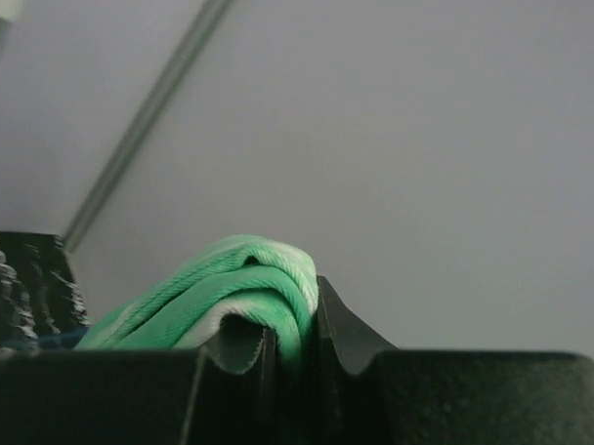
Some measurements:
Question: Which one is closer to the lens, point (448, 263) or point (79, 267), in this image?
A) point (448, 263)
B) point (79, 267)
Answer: A)

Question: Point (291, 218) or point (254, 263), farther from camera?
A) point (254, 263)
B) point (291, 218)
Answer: B)

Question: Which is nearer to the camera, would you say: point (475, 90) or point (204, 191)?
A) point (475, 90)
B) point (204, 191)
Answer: A)

